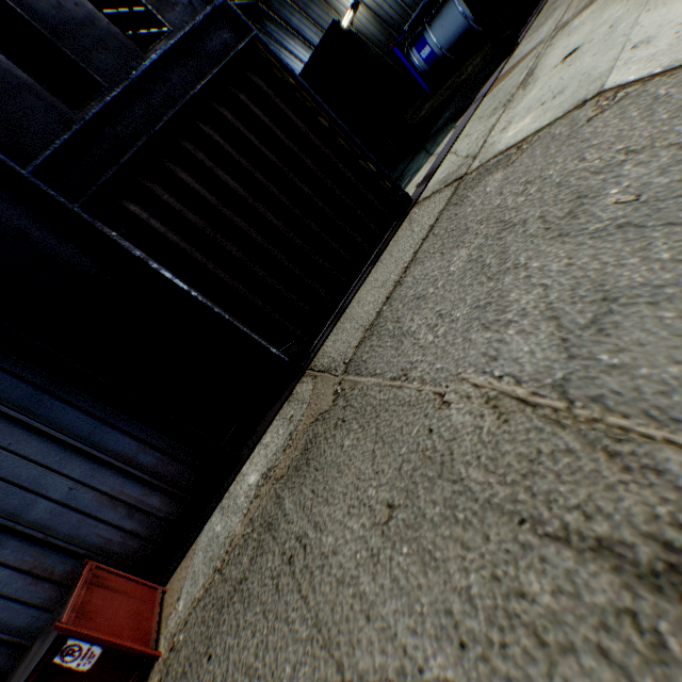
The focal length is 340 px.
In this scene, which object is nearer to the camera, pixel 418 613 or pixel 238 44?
pixel 418 613

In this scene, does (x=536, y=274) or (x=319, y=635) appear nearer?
(x=319, y=635)

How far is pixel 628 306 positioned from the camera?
2.49 m

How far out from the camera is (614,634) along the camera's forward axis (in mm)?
1400

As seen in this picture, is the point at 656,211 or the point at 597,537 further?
the point at 656,211

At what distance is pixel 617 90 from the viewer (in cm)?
407

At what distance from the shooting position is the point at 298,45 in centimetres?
2242

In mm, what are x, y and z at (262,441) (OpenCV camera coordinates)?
(-1359, 1748, 5918)

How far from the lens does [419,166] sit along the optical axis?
9641 millimetres

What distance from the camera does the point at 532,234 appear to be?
11.6 ft

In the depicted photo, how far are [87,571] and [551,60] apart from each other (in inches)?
446

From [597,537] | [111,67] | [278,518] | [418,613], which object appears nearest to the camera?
[597,537]

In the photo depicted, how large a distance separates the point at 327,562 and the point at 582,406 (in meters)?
2.35

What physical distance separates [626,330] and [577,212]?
1.53 meters

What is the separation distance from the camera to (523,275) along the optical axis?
10.8 ft

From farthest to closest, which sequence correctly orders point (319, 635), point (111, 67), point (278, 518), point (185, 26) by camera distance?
point (185, 26), point (111, 67), point (278, 518), point (319, 635)

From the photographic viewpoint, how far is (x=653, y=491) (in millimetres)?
1575

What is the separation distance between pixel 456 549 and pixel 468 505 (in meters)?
0.27

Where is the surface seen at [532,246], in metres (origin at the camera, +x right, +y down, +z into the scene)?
(1.93, -0.95, 3.44)

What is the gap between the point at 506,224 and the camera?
159 inches

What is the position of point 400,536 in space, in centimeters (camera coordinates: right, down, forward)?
(43, 144, 251)

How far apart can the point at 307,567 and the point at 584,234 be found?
3.93m

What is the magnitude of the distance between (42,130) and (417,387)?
6.42 meters
